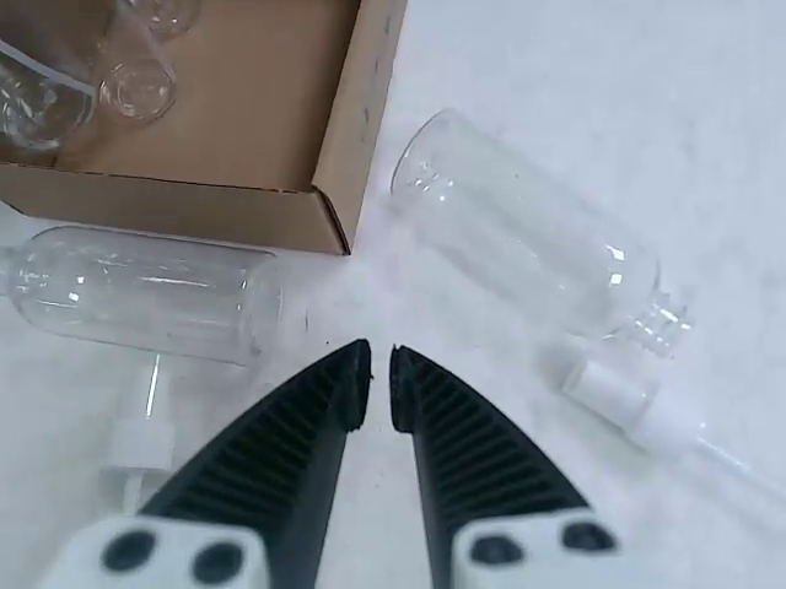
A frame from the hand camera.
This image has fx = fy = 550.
required jaw opening for the bottle near x=506, y=223: 5 cm
the bottle near x=506, y=223 longest dimension: 13 cm
depth at the brown cardboard box: 24 cm
estimated 3D distance, the bottle near x=506, y=223 to the brown cardboard box near x=258, y=158: 11 cm
